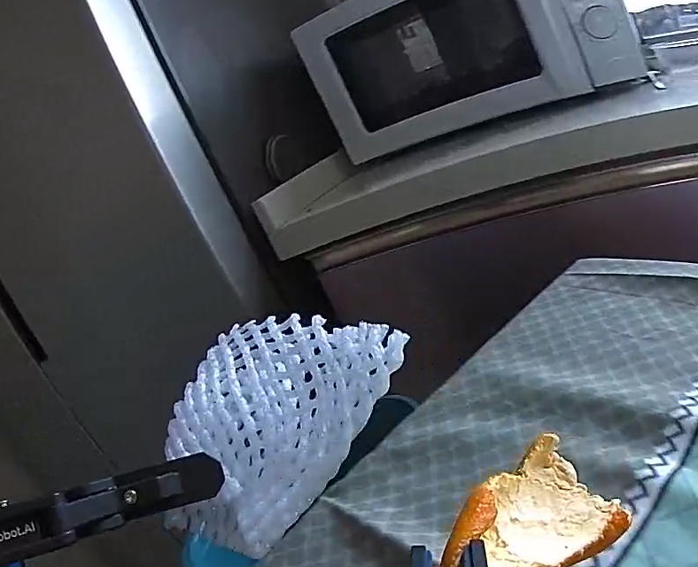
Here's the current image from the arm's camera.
Is the spot at pixel <73, 330> less than 30 centimetres from the camera? True or false?
=> False.
I'm checking: the microwave located at <472, 37> further than 30 centimetres from the camera? True or false?
=> True.
The spot at pixel <519, 157> — depth (centimetres)? Round it. Reply in plain English.
=> The distance from the camera to the spot at pixel <519, 157> is 53 centimetres.
The spot at pixel <567, 127> is how far from the camera (centimetres)? Round it. Reply in plain English.
=> The distance between the lens and the spot at pixel <567, 127> is 52 centimetres.
how far between the spot at pixel <549, 396> and the microwave located at <472, 37>
(in centimetres) Round it. Reply in plain English.
=> Taking depth into account, the spot at pixel <549, 396> and the microwave located at <472, 37> are 57 centimetres apart.
